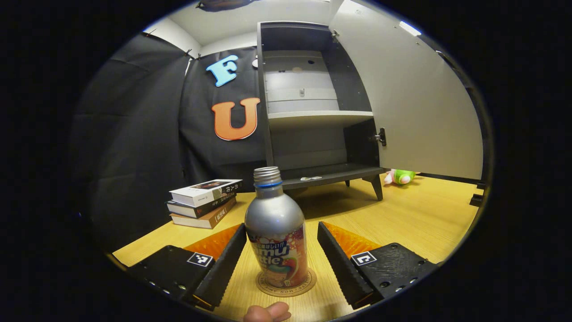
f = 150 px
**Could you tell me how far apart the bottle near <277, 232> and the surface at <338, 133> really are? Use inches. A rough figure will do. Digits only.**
24

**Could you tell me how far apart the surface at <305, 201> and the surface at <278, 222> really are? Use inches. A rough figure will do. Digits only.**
17

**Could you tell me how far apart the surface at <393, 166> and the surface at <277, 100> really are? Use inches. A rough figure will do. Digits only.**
22

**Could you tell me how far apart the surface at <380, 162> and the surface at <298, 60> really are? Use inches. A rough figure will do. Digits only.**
29

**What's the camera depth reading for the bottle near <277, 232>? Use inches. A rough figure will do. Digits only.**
4

